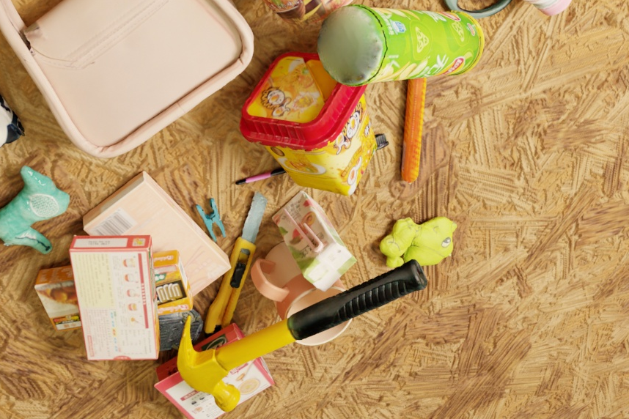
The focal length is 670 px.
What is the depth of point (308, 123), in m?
0.640
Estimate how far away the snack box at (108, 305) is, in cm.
70.1
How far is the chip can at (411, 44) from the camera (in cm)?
66.0
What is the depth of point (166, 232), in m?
0.735
